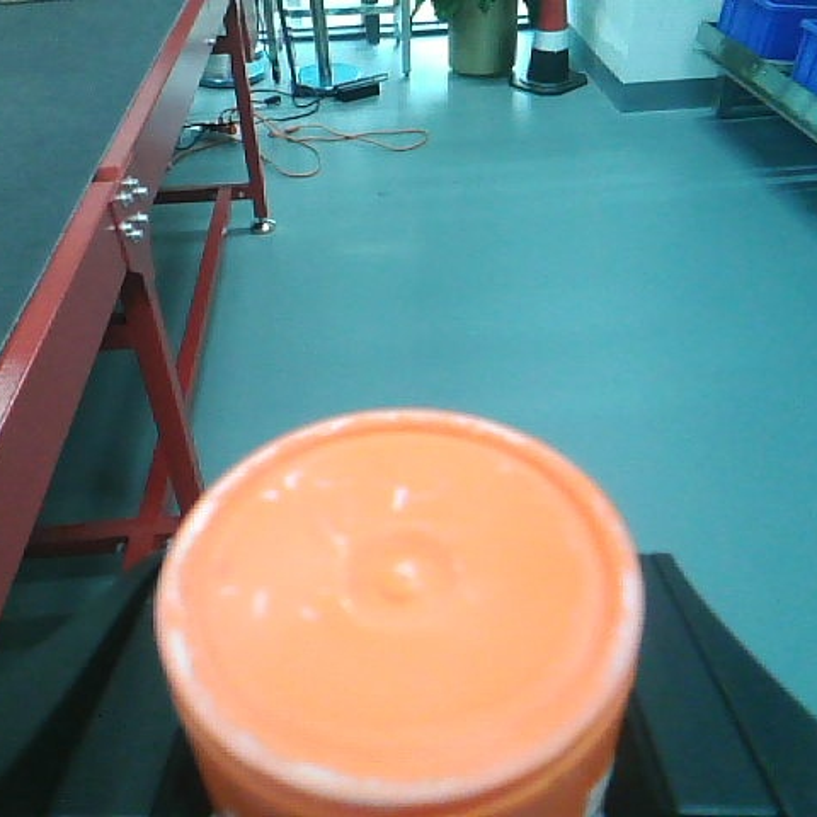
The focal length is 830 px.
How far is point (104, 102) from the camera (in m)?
1.191
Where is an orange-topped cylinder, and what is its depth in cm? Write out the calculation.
Position in the image: (399, 579)
Edge pixels: (155, 613), (642, 613)
Span in the image = 642 - 155 = 487 px
True span ≈ 5.0 cm
Distance from the camera = focal length × true span / span in the image = 830 × 5.0 / 487 = 8.5 cm
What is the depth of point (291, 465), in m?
0.100
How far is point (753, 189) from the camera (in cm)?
244.9
